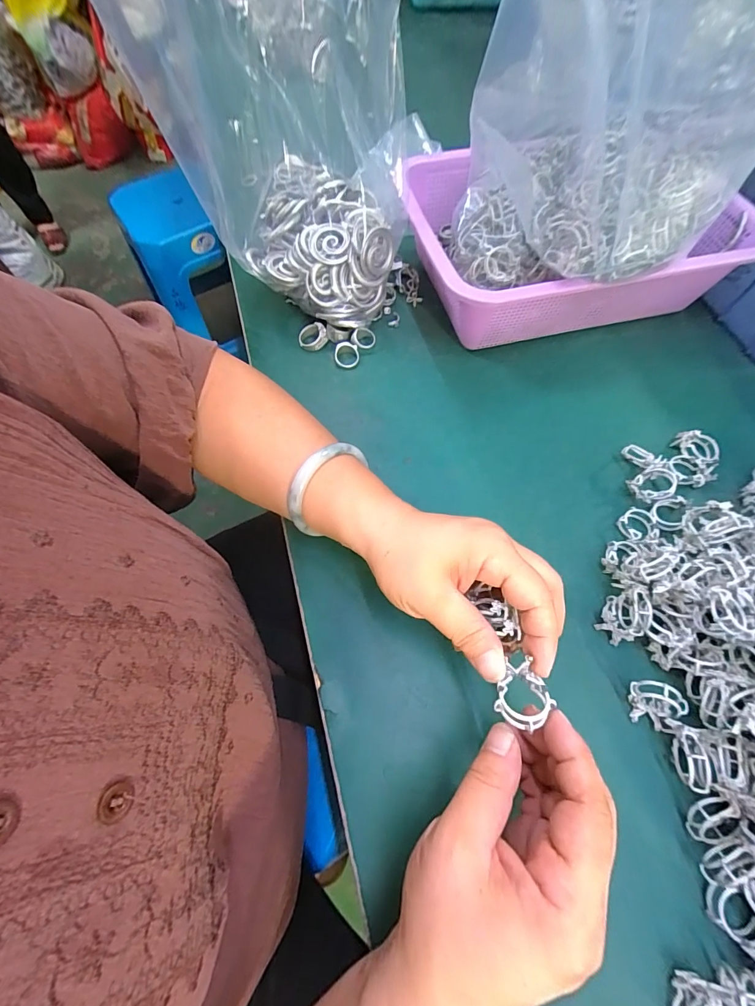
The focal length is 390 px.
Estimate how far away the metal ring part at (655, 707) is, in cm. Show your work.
Opposite edges: (630, 707), (689, 707)
Real span ~ 3.6 cm
Apparent span = 689 - 630 = 59 px
Depth = focal length * real span / apparent span = 390 * 3.6 / 59 = 23.8 cm
